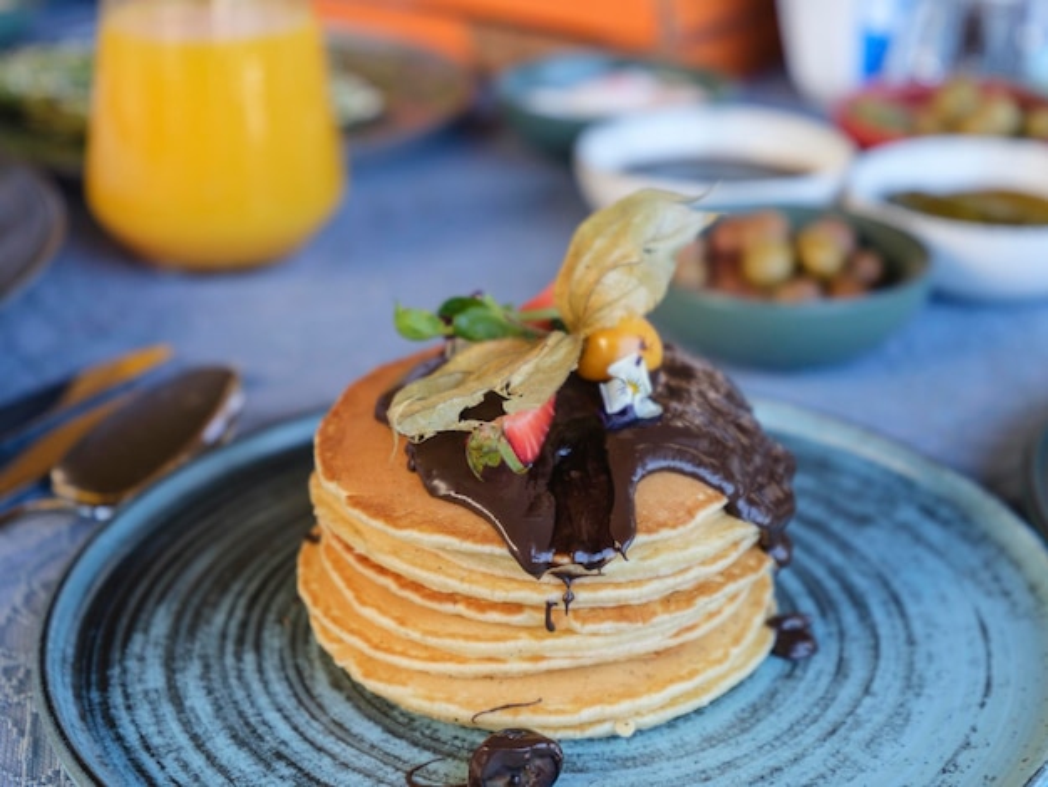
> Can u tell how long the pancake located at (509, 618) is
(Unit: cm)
13.2 cm
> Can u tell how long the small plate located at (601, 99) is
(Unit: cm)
10.8 cm
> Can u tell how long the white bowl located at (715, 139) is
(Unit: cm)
12.0 cm
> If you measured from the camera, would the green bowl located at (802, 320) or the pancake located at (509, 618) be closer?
The pancake
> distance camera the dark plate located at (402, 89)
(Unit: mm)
904 mm
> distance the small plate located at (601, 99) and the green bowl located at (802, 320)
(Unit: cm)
25.1 cm
